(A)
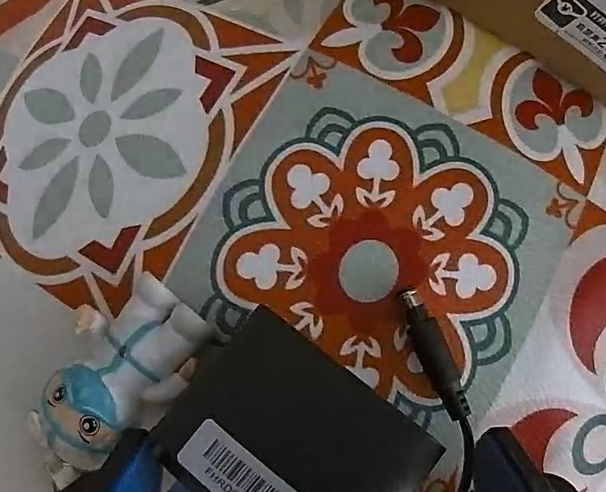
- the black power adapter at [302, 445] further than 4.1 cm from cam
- Yes
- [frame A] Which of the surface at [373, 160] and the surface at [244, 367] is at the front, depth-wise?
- The surface at [244, 367]
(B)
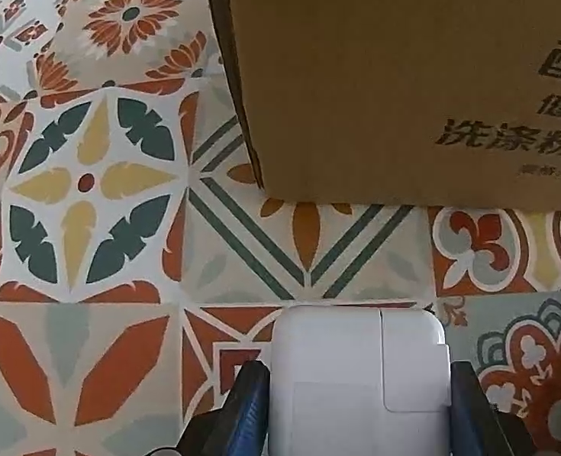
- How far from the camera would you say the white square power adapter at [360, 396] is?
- 10.2 cm
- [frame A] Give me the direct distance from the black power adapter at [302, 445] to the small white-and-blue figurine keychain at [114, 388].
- 4.5 cm
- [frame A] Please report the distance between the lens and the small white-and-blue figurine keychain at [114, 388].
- 10.6 cm
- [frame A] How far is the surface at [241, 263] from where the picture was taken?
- 13.1 cm
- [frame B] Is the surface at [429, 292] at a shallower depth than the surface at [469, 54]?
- No
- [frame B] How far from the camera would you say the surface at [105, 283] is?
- 16.7 cm
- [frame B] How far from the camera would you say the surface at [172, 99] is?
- 19.7 cm
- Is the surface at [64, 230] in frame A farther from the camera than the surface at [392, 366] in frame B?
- Yes
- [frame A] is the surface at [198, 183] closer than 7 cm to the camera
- No
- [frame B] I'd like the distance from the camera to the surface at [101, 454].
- 14.4 cm
